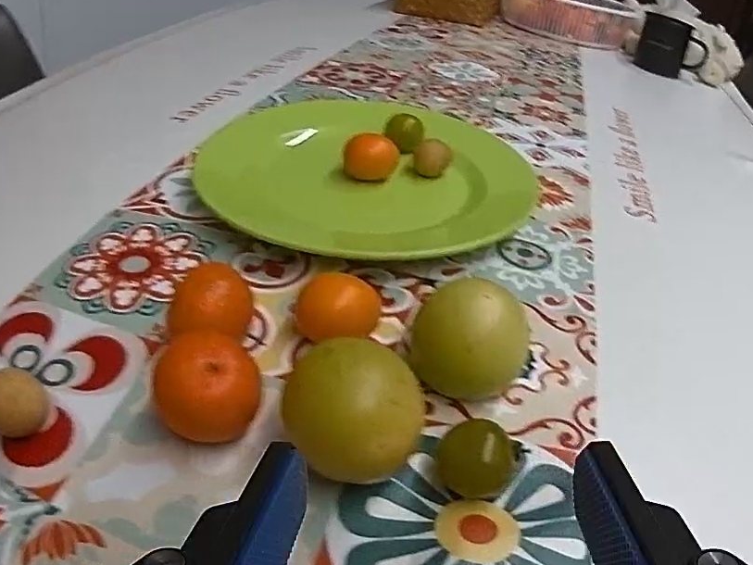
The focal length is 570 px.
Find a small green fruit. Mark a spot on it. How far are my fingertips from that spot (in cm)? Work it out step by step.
Where the fingertips would meet: pixel (444, 457), depth ≈ 12.9 cm
Small green fruit: pixel (476, 455), depth ≈ 18.7 cm
Forward = object depth - fingertip depth = 18.7 - 12.9 = 5.8 cm
Right of the fingertips ≈ 1.1 cm
Down from the fingertips ≈ 1.6 cm
Distance = sqrt(forward^2 + right^2 + down^2) = sqrt(5.8^2 + 1.1^2 + 1.6^2) = 6.1 cm
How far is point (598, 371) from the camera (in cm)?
26.0
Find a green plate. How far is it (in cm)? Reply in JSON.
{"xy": [284, 200], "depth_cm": 32.9}
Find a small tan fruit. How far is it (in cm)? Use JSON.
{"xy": [16, 401], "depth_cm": 16.9}
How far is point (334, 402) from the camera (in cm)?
17.1
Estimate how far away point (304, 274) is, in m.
0.284
